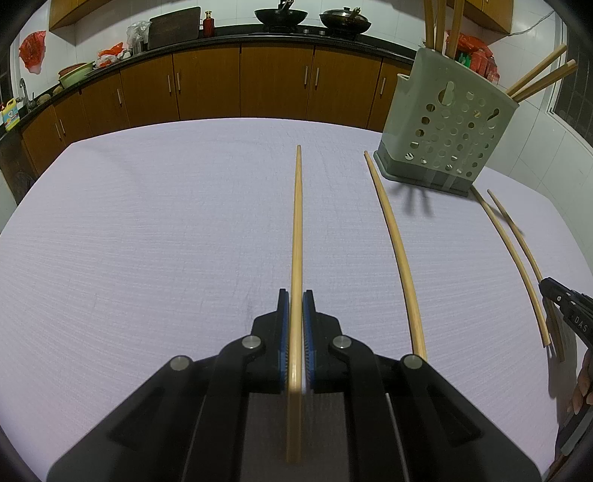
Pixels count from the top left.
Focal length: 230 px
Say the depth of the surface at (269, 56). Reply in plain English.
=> The estimated depth of the surface at (269, 56) from the camera is 0.933 m.
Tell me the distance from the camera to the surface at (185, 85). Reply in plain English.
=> The depth of the surface at (185, 85) is 0.992 m.
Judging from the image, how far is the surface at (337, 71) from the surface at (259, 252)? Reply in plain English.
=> The distance separating the surface at (337, 71) and the surface at (259, 252) is roughly 1.305 m.
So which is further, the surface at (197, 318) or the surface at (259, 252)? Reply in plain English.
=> Given the surface at (197, 318) and the surface at (259, 252), the farther one from the lens is the surface at (259, 252).
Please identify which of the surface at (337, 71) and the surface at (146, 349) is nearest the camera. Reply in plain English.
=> Looking at the surface at (337, 71) and the surface at (146, 349), the camera sits closer to the surface at (146, 349).
